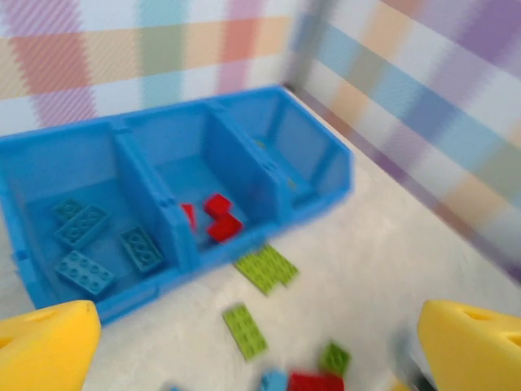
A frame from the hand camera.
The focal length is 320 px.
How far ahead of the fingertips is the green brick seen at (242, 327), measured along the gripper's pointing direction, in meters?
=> 0.218 m.
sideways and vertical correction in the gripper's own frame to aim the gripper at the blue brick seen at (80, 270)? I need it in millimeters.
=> Left by 212 mm, down by 176 mm.
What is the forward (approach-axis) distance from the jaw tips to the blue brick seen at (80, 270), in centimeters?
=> 23.7 cm.
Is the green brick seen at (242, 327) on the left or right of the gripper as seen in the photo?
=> Left.
